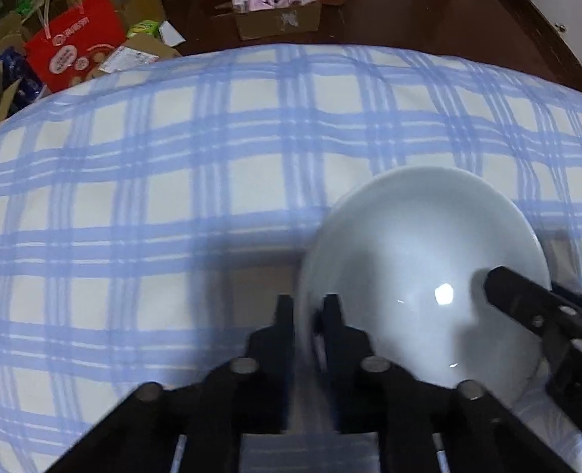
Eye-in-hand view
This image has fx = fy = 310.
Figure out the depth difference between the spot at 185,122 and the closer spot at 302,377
About 3.2 centimetres.
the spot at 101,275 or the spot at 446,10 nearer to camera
The spot at 101,275.
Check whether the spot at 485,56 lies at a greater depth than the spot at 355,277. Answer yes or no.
Yes.
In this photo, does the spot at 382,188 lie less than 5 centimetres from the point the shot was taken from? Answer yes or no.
No.
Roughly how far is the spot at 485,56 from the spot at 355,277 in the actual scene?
About 113.2 centimetres.
